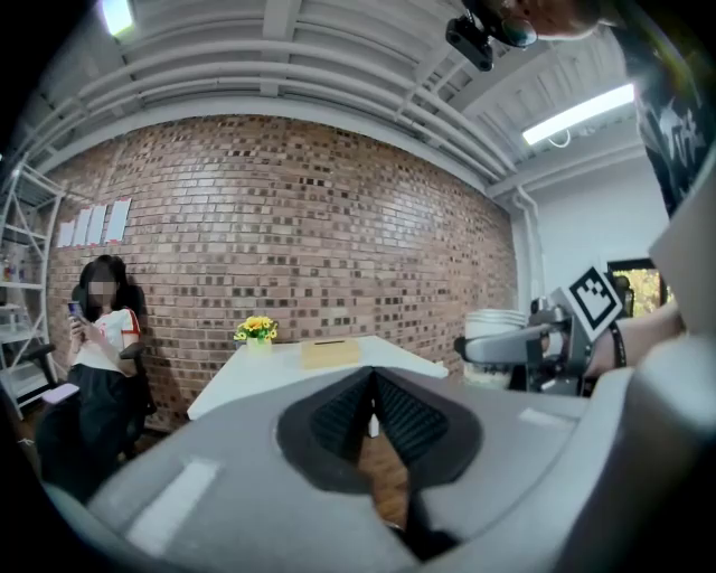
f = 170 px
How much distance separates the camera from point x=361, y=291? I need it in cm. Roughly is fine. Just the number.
101
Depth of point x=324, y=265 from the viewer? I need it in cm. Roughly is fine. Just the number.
93
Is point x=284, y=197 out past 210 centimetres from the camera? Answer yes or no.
No
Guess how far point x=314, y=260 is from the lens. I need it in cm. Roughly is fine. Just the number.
91
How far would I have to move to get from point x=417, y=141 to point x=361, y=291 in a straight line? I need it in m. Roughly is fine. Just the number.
1.53
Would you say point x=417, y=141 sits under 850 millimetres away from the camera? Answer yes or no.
No
